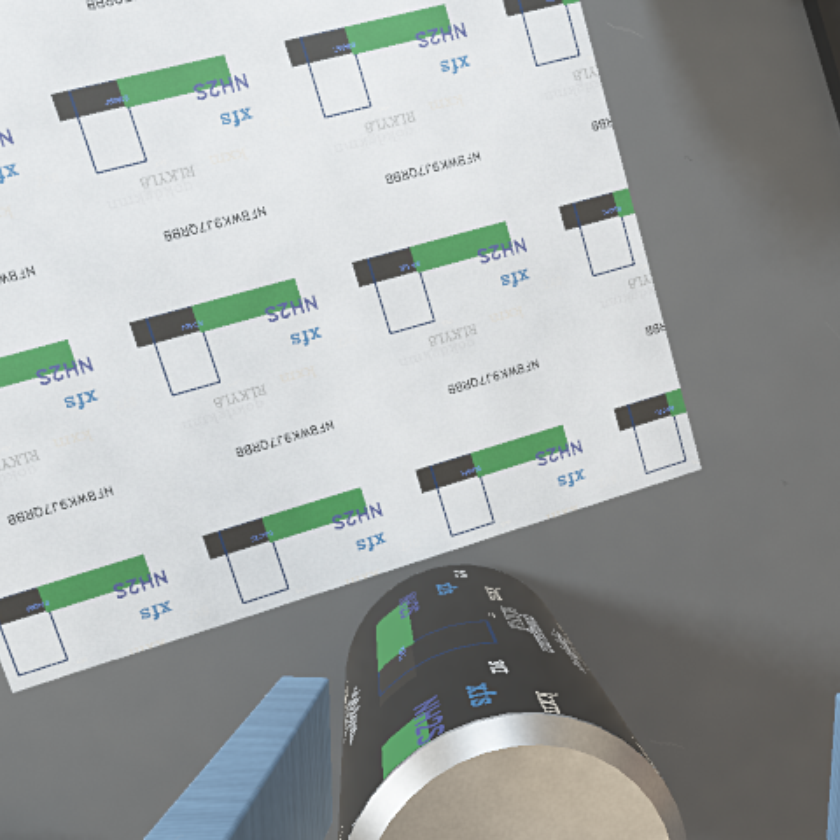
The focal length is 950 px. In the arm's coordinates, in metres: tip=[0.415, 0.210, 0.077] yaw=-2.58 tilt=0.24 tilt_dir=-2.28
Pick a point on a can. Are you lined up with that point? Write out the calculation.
Can: pixel (485, 723)
Spot straight below the gripper: (463, 531)
Error right in the image ≈ -0.009 m (measured parallel to the ground, though from here the point appears right of the landing spot)
Error up in the image ≈ -0.010 m
Image right, in the arm's axes = (cos(yaw), sin(yaw)) = (cos(-2.58), sin(-2.58)) = (-0.846, -0.533)
Image up, in the arm's axes = (-sin(yaw), cos(yaw)) = (0.533, -0.846)
Move = error right · image right + error up · image up = -0.009 · (-0.846, -0.533) + (-0.010) · (0.533, -0.846) = (0.002, 0.013) m
Target = tip + move = (0.415, 0.210) + (0.002, 0.013) = (0.417, 0.223) m
Length of the move = √(0.002² + 0.013²) = 0.013 m
Lined up (within 0.02 m)? 0.013 < 0.02, so yes
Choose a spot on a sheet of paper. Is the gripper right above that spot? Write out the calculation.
Sheet of paper: pixel (298, 305)
Spot straight below the gripper: (463, 531)
Error right in the image ≈ -0.048 m
Error up in the image ≈ 0.067 m
Image right, in the arm's axes = (cos(yaw), sin(yaw)) = (cos(-2.58), sin(-2.58)) = (-0.846, -0.533)
Image up, in the arm's axes = (-sin(yaw), cos(yaw)) = (0.533, -0.846)
Move = error right · image right + error up · image up = -0.048 · (-0.846, -0.533) + 0.067 · (0.533, -0.846) = (0.076, -0.031) m
Target = tip + move = (0.415, 0.210) + (0.076, -0.031) = (0.491, 0.179) m
Length of the move = √(0.076² + (-0.031)²) = 0.082 m
Lined up (within 0.02 m)? 0.082 ≥ 0.02, so no
